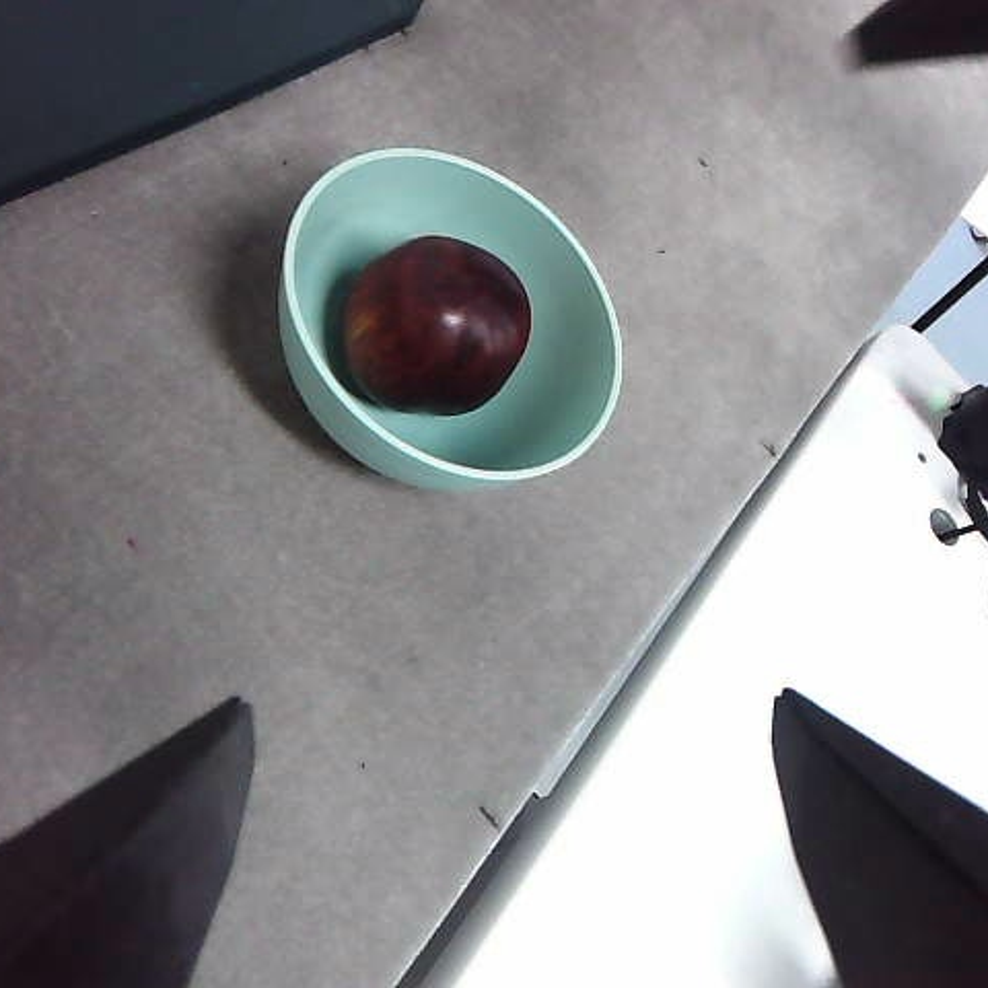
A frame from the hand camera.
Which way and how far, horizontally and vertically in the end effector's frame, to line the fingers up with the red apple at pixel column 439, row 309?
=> 2.5 cm to the left / 2.3 cm up.
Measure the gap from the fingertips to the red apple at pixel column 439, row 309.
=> 19.3 cm.
